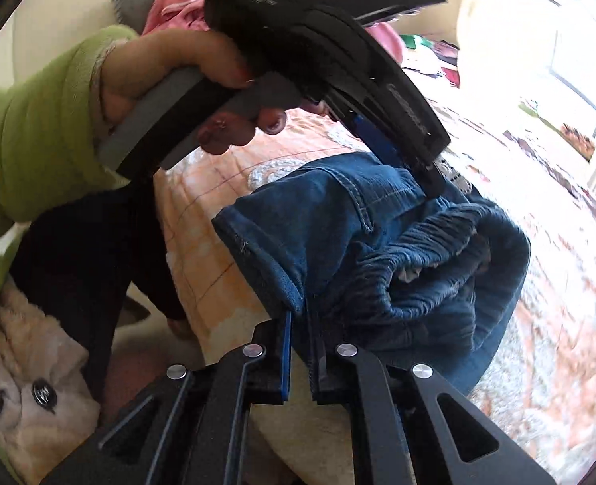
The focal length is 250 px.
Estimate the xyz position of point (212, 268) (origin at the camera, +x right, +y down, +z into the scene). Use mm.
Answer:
(-60, 18, 165)

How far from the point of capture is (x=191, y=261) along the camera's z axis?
0.177 m

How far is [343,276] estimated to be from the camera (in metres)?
0.114

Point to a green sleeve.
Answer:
[41, 139]

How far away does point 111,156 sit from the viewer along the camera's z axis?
0.332 ft

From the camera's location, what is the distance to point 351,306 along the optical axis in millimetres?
107

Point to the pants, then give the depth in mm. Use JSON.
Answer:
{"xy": [380, 226], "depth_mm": 124}

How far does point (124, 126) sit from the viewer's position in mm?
94

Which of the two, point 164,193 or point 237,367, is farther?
point 164,193

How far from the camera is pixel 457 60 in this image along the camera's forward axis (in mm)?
1559

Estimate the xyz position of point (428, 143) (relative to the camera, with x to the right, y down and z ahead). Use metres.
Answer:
(0.055, -0.042, 0.087)

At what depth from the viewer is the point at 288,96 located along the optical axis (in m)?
0.112

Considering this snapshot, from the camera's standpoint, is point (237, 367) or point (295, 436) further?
point (295, 436)

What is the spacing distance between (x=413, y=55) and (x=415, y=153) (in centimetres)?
231.3

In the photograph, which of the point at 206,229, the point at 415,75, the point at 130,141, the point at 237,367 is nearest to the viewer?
the point at 237,367

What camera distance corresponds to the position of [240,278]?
0.154 m

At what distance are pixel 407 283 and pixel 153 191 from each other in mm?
280

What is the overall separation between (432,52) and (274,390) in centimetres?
255.6

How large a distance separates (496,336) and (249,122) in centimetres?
18.9
